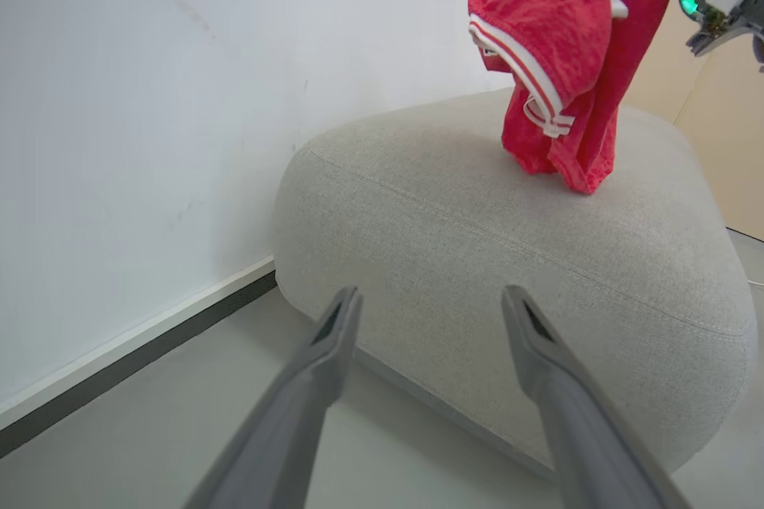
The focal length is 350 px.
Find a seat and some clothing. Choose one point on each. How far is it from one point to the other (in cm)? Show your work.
Seat: pixel (508, 268), depth ≈ 31.7 cm
Clothing: pixel (563, 92), depth ≈ 25.4 cm
Offset across the image ≈ 13.4 cm
Depth offset = 31.7 - 25.4 = 6.3 cm
Straight-line distance = √(offset across the image² + depth offset²) = √(13.4² + 6.3²) = 14.8 cm
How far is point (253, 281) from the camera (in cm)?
59.7
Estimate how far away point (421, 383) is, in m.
0.421
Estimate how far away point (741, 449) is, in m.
0.547
